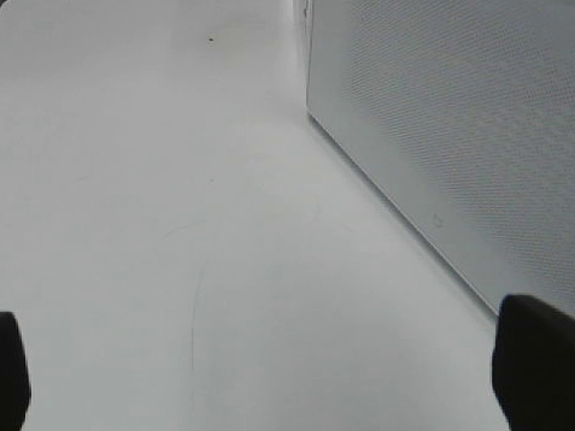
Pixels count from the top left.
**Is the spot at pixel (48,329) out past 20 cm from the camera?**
Yes.

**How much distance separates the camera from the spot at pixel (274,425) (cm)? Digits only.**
36.1

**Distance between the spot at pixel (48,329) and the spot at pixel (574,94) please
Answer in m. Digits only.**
0.344

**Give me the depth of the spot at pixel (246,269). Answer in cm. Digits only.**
43.7

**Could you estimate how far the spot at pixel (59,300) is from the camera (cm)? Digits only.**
41.6

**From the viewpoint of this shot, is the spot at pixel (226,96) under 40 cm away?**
No.

